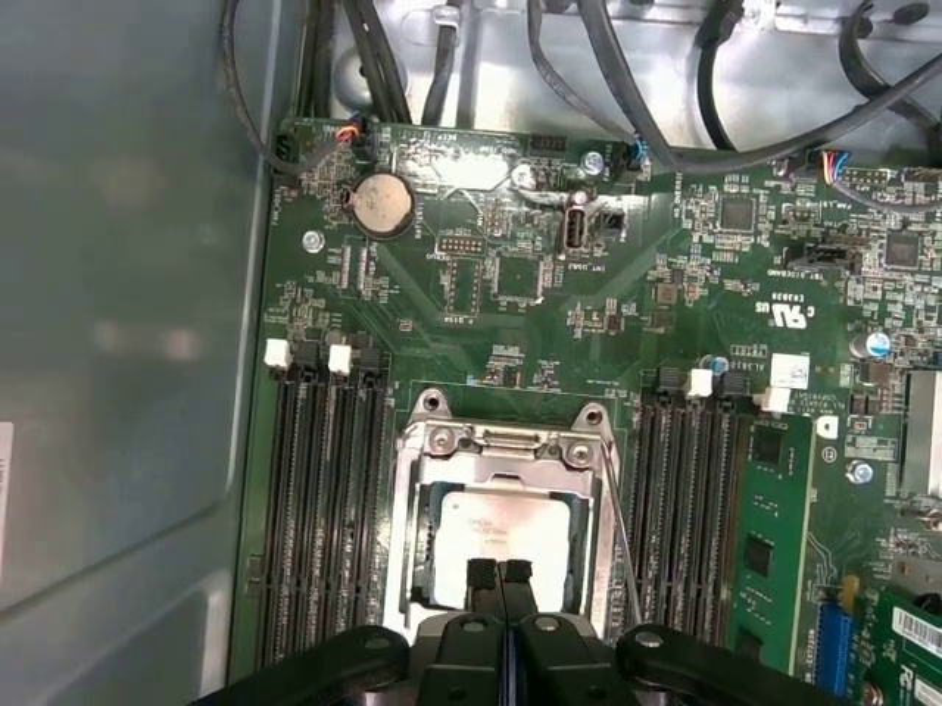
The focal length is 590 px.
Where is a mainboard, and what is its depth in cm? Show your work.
Location: (711, 339)
Endpoints: (254, 397), (907, 444)
Size in pixels = √((907 − 254)² + (444 − 397)²) = 655 px
Physical size ≈ 22.7 cm
Distance = focal length × physical size ÷ size in pixels = 590 × 22.7 ÷ 655 = 20.4 cm
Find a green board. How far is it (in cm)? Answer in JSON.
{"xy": [524, 331], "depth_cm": 20.2}
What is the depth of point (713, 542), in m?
0.196
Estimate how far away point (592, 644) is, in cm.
10.6
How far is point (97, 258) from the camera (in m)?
0.121
